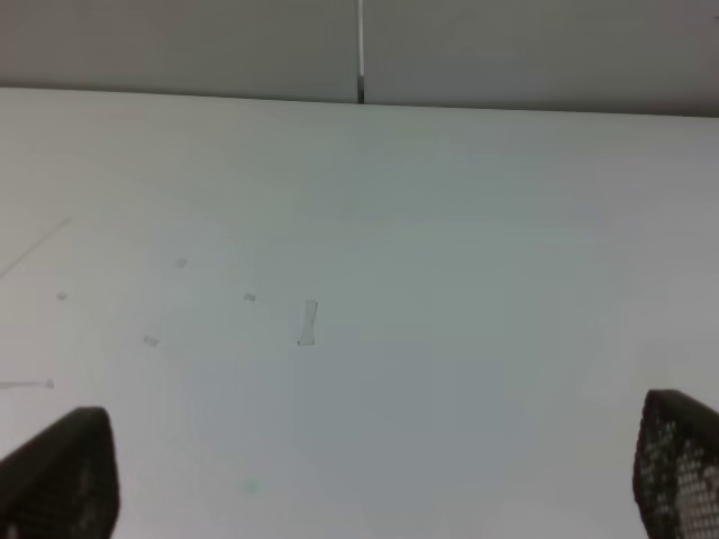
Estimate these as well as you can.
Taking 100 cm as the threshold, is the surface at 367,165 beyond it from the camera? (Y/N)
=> N.
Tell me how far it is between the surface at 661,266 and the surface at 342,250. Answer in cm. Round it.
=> 25 cm.
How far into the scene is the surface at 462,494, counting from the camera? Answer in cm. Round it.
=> 39 cm.
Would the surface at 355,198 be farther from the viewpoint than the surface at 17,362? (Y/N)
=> Y.
